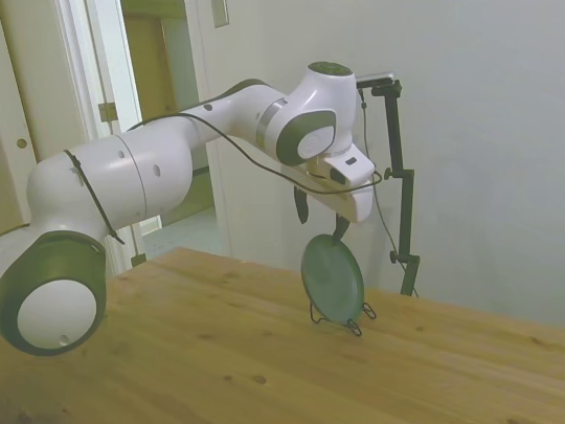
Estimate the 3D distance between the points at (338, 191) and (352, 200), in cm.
3.6
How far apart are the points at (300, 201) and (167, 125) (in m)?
0.391
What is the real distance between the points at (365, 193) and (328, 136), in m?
0.134
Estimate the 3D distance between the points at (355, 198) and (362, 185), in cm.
2.5
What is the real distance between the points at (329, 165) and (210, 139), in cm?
19.7
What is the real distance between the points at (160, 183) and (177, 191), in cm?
2.7
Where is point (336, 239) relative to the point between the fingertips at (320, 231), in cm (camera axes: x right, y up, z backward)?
2.0, -1.0, 5.2
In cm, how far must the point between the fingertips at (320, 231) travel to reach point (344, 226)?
7.6
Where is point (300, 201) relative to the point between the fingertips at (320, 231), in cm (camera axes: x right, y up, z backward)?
-4.2, 6.2, 1.1
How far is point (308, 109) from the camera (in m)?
0.584
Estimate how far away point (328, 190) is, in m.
0.727
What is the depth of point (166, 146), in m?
0.470
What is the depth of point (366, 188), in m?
0.676
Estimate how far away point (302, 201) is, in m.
0.820
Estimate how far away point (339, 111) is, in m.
0.617
